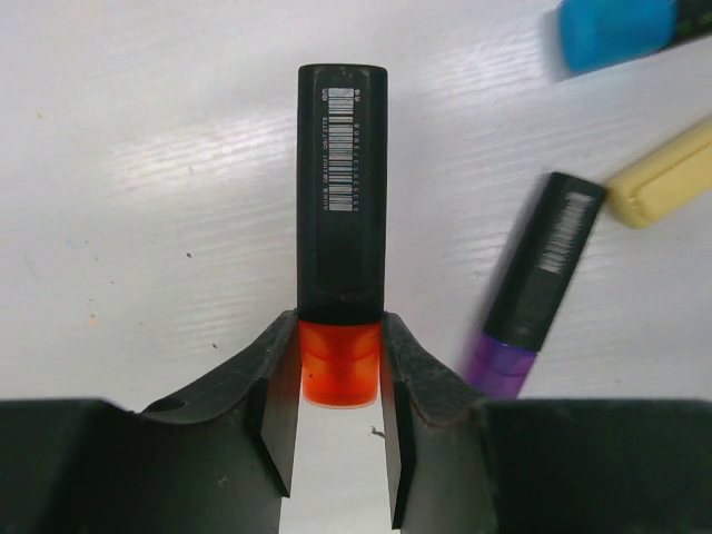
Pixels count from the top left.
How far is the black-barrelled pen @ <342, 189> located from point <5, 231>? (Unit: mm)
169 millimeters
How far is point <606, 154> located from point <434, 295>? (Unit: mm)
90 millimeters
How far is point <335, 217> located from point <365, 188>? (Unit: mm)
12 millimeters
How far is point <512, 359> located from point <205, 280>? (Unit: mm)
138 millimeters
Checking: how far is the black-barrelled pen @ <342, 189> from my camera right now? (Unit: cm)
12 centimeters
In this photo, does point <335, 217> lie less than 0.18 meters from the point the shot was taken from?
yes
